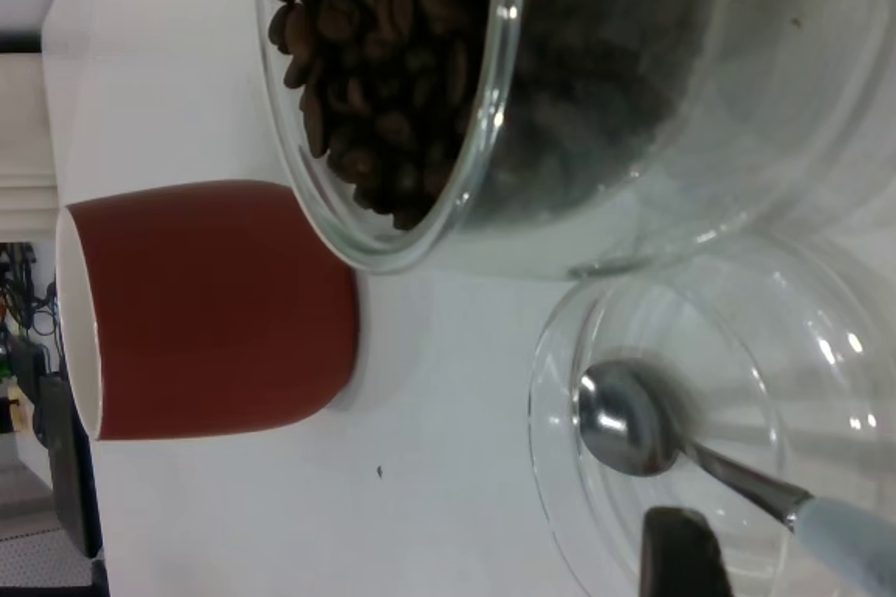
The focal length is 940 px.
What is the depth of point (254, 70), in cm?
40.7
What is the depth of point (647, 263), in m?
0.21
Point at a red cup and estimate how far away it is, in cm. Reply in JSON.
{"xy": [209, 307], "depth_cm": 30.8}
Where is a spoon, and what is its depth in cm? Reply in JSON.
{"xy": [633, 417], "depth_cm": 21.2}
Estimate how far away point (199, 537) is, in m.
0.59
